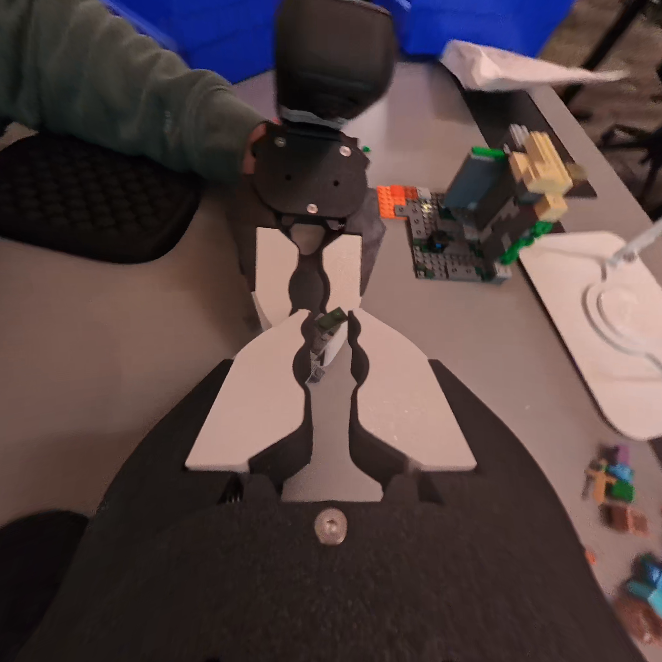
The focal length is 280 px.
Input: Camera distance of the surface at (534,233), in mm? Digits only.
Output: 252
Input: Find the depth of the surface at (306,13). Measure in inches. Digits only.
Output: 3.5
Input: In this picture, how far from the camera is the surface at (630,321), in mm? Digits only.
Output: 289
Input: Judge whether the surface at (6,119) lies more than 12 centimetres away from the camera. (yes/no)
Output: yes
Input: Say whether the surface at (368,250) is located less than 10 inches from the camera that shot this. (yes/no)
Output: yes
